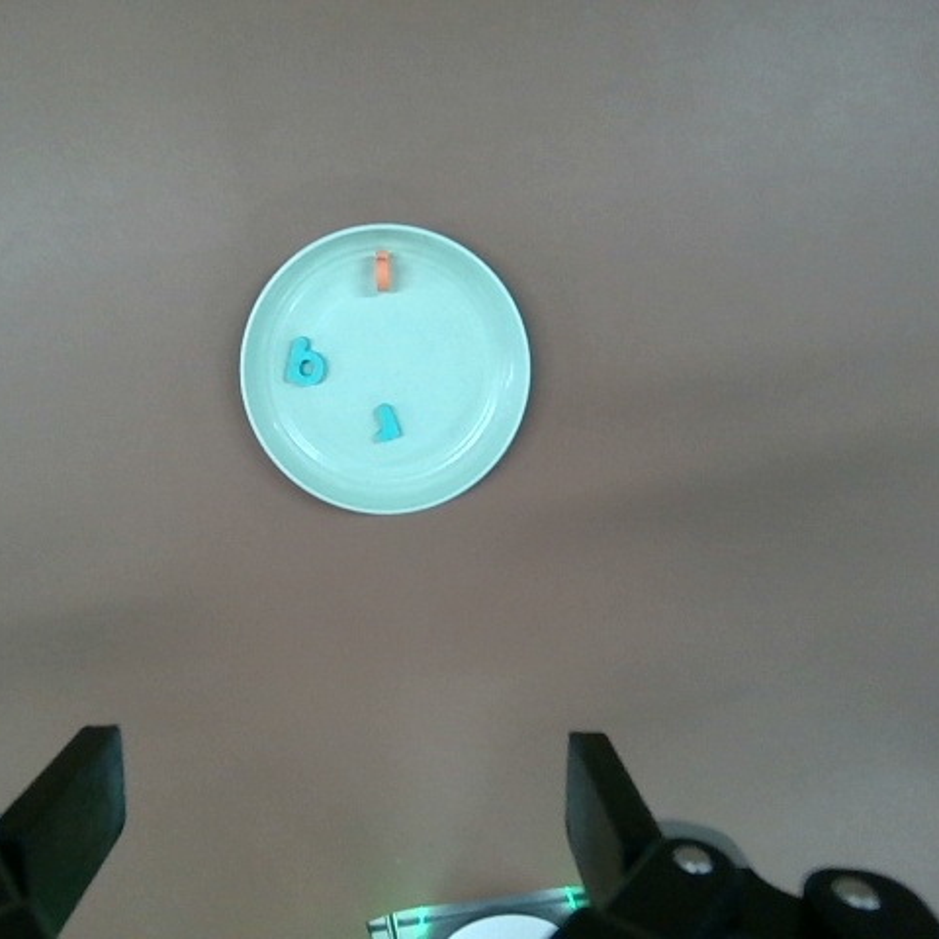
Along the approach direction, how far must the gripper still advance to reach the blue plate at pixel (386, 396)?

390 mm in the pointing direction.

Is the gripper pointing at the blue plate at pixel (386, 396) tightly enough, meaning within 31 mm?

no

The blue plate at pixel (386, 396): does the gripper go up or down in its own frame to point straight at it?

The gripper should go up.

